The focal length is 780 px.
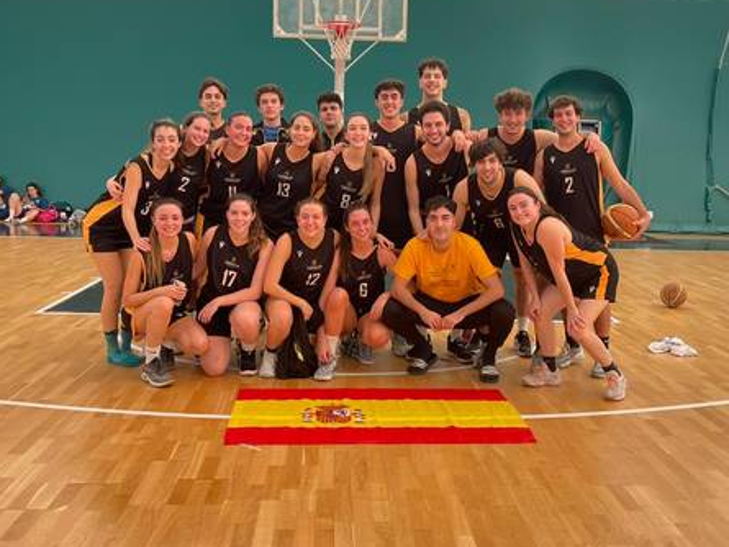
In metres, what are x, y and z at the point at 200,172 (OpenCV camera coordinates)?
(-1.00, -0.62, 4.77)

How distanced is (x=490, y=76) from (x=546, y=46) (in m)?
1.07

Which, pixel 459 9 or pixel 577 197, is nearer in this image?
pixel 577 197

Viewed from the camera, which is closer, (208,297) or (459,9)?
(208,297)

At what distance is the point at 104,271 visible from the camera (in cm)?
472

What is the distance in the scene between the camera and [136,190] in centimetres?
451

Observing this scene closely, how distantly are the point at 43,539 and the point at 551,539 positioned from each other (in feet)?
5.39

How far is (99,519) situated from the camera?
2.71 meters

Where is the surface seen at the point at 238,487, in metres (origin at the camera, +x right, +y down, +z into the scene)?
(-0.47, 0.80, 2.99)

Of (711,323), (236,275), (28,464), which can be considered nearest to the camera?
(28,464)

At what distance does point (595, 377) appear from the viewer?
4563mm

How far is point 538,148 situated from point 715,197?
9.96 metres

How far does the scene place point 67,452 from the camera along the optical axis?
3.32m

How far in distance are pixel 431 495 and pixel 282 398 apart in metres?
1.31

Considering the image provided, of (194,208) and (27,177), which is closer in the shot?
(194,208)

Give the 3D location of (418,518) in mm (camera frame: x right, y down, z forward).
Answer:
(189, 848, 2745)

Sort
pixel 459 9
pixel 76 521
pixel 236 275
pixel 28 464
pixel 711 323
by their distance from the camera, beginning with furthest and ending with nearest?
pixel 459 9 > pixel 711 323 > pixel 236 275 > pixel 28 464 > pixel 76 521

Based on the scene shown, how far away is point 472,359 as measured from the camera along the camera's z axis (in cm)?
488

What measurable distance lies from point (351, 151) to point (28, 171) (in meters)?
10.3

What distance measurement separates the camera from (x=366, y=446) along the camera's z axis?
3427 mm

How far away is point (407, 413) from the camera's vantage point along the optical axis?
12.6 feet

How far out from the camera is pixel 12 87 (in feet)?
43.2

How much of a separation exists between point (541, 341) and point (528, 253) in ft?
1.64
